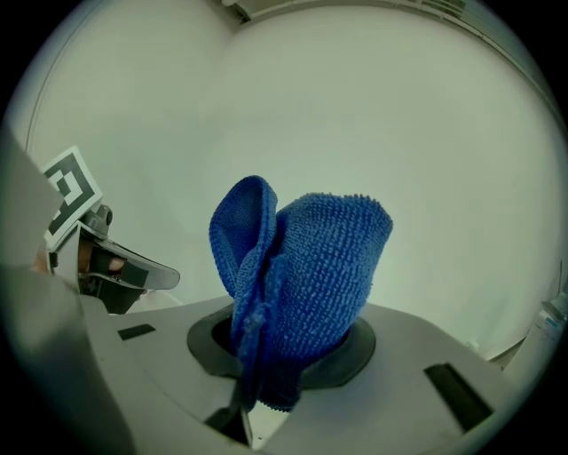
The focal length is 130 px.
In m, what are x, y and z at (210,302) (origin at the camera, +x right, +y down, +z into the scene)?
(-0.048, 0.050, 0.074)

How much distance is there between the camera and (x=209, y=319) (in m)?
0.055

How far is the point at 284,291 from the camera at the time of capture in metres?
0.055

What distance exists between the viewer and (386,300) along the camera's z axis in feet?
1.051

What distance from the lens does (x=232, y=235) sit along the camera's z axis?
91 millimetres

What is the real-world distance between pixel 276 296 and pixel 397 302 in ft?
1.593

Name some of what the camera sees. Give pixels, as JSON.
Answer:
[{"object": "cloth", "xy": [303, 267]}]

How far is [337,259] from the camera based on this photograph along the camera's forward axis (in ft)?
0.154

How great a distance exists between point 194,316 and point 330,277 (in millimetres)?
71

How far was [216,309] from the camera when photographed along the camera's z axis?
6.9 centimetres

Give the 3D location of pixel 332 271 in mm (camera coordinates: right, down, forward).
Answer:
(18, 17, 47)

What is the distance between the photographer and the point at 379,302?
1.074 ft

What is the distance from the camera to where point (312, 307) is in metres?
0.047
